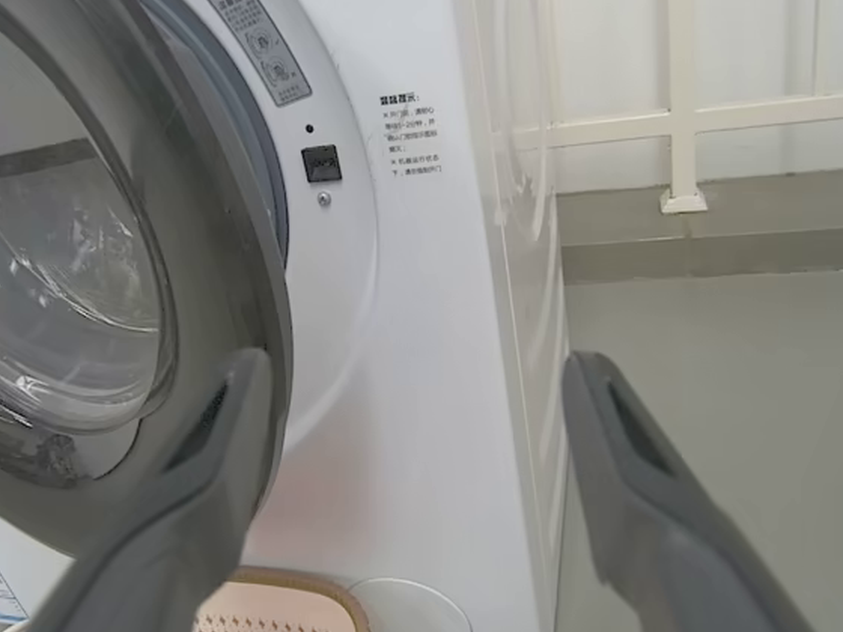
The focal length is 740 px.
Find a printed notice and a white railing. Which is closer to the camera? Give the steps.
Printed notice: at (410, 119), depth ~ 42.1 cm
White railing: at (637, 127), depth ~ 134.0 cm
Depths: 42.1 < 134.0
Closer to the camera: printed notice
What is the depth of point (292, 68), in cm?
44.4
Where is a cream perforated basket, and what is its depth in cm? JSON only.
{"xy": [282, 623], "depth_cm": 62.1}
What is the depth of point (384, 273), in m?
0.47
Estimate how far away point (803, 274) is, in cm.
121.9
